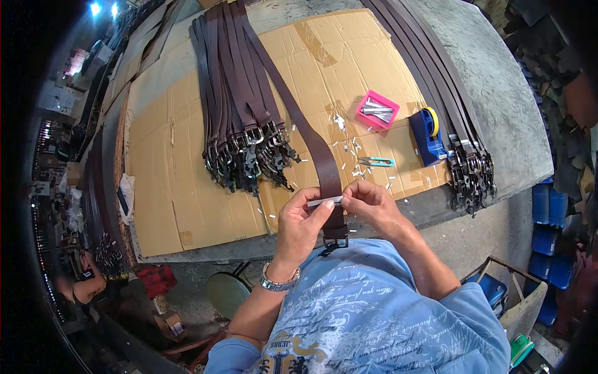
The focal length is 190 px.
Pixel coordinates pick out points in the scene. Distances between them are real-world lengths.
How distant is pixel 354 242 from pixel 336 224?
0.674 feet

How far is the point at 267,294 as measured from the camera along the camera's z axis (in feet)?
0.926

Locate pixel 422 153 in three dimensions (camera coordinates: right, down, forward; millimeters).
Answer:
(312, -114, 493)

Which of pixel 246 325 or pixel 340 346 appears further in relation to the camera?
pixel 246 325

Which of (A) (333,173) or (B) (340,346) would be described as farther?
(A) (333,173)

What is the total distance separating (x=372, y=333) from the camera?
0.596 ft

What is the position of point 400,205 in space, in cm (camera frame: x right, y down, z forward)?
(24.4, 3.6, 51.5)

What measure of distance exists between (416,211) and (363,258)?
26.3cm

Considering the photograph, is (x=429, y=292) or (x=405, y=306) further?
(x=429, y=292)

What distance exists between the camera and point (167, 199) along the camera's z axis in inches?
23.73

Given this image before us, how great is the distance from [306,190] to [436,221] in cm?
44.6

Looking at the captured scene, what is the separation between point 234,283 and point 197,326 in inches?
50.17

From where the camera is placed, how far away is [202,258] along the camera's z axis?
586mm

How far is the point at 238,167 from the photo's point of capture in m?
0.503

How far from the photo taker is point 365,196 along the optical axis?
314mm

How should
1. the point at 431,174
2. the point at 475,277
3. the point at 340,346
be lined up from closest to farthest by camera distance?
the point at 340,346 < the point at 431,174 < the point at 475,277

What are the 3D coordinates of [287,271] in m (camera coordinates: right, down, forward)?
(-0.044, 0.122, 0.276)

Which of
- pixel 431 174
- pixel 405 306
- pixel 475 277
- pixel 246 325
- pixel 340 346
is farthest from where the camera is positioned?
pixel 475 277

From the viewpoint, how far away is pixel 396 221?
27.1 centimetres

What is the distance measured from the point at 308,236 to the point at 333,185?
8.6 cm

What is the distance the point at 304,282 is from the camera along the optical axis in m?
0.354

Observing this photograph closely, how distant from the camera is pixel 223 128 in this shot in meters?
0.506

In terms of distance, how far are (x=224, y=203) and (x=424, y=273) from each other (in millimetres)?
585
